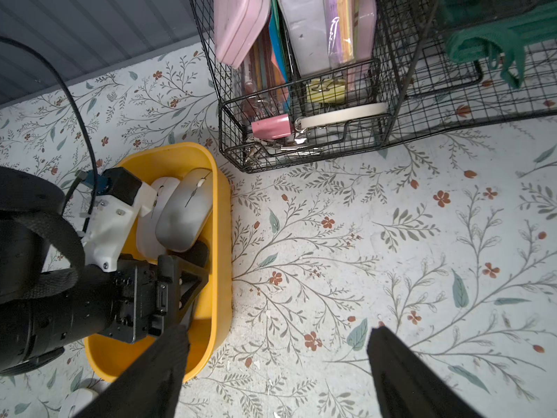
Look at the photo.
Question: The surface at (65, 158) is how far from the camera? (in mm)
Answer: The surface at (65, 158) lies at roughly 449 mm from the camera.

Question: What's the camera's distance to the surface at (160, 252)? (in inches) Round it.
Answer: Looking through the camera, the surface at (160, 252) is about 13 in away.

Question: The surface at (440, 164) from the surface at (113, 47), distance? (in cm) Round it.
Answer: The surface at (440, 164) and the surface at (113, 47) sit about 59 cm from each other.

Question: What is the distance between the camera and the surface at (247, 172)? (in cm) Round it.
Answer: The camera is separated from the surface at (247, 172) by 33 cm.

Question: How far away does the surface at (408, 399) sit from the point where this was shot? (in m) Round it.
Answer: Measured from the camera, the surface at (408, 399) is 0.07 m away.

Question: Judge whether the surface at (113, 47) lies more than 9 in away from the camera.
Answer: yes

